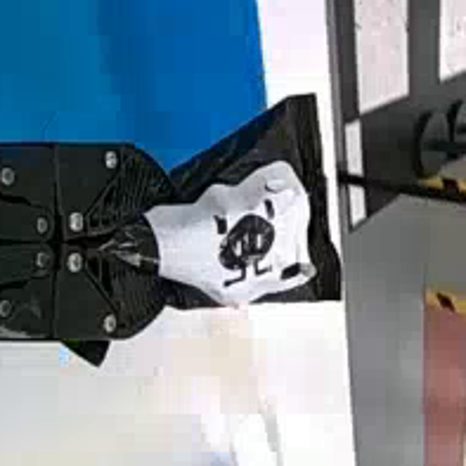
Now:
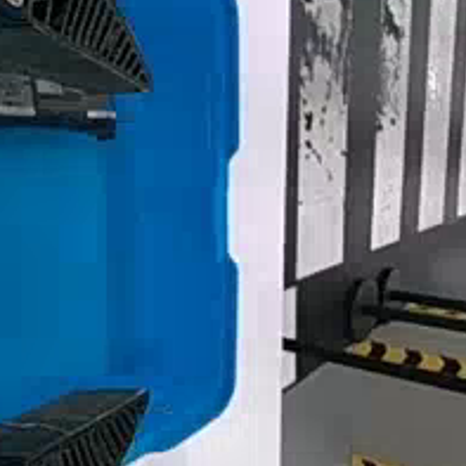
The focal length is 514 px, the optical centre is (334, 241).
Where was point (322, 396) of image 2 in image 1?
[394, 232]
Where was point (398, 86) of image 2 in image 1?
out of view
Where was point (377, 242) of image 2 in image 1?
[446, 72]
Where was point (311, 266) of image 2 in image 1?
[373, 98]
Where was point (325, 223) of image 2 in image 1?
[387, 50]
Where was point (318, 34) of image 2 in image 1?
out of view
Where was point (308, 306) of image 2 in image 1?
[373, 141]
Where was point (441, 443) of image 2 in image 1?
out of view
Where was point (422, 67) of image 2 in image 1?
out of view
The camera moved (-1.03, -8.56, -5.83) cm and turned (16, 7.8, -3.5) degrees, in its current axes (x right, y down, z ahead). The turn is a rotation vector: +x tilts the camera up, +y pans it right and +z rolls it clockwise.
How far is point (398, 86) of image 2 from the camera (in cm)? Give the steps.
In image 1: out of view, so can't triangulate
Depth by eye ≈ 276.6 cm
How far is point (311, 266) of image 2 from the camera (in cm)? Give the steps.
In image 1: (373, 98)
Lens distortion: small
With the camera's turn undone = (373, 98) rotated by (-16, -7.8, 3.5) degrees = (306, 246)
Parallax in y = 246 - 266 = -20 px
Pixels from centre = 246 - 241 = 5 px
Depth = (focal length · move down - pixels from centre · move ahead) / parallax = (514 · (-8.56) - 5 · (-5.83)) / (-20) = (-4399.84 - (-29.15)) / (-20) = -4370.69 / (-20) = 218.5 cm
